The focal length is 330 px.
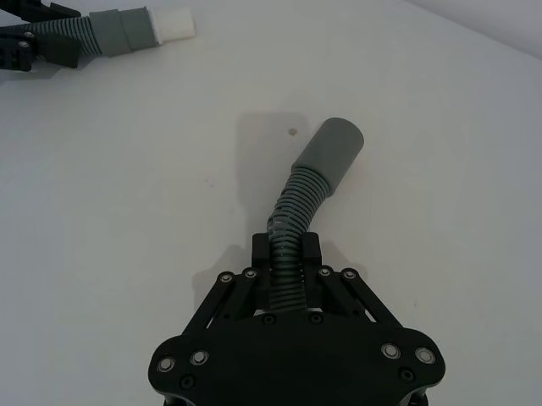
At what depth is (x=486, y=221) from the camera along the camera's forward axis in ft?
0.61

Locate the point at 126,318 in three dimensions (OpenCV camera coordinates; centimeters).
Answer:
(-7.4, 5.8, 16.7)

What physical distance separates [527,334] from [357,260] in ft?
0.30

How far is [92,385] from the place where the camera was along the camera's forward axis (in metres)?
0.16

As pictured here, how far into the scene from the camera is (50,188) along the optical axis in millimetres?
191

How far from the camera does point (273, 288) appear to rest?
6.27 inches

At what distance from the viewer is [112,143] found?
20.0cm

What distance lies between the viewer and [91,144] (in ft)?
0.66

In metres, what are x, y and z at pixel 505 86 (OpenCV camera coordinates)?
(0.154, -0.077, 0.218)

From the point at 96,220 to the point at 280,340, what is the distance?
0.13 metres

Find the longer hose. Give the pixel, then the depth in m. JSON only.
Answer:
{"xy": [296, 199], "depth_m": 0.174}

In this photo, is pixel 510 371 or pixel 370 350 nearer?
pixel 370 350

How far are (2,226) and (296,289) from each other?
0.17 meters

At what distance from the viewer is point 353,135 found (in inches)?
7.41

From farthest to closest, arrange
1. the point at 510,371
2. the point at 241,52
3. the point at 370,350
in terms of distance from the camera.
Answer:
the point at 241,52
the point at 510,371
the point at 370,350

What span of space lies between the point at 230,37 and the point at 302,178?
0.12 metres

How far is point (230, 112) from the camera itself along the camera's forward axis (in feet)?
0.68
